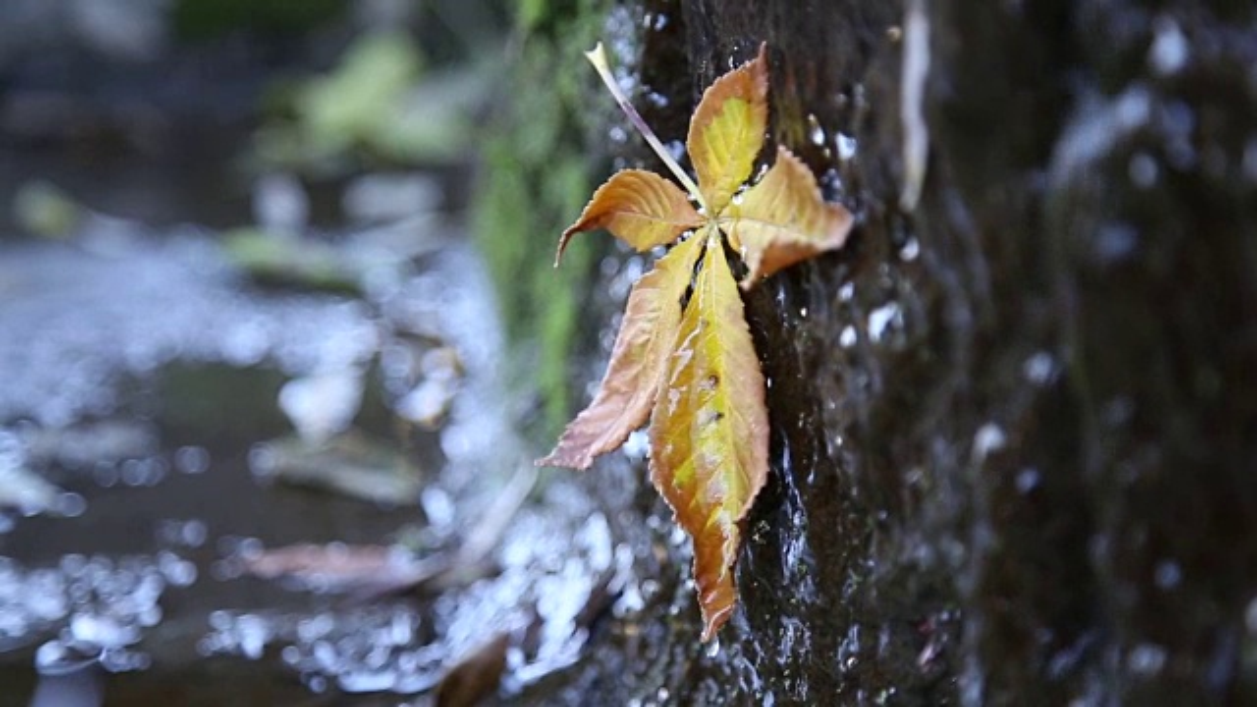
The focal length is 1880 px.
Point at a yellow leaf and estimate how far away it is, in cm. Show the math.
Location: (710, 429)
Edges: (710, 637), (713, 228)
Size in pixels = sqrt((713 - 710)**2 + (637 - 228)**2) = 409 px
True size ~ 9.8 cm
Depth = focal length * true size / size in pixels = 1880 * 9.8 / 409 = 45.0 cm
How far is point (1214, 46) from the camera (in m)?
0.371
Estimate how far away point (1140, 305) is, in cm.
37.7
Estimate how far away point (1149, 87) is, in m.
0.375
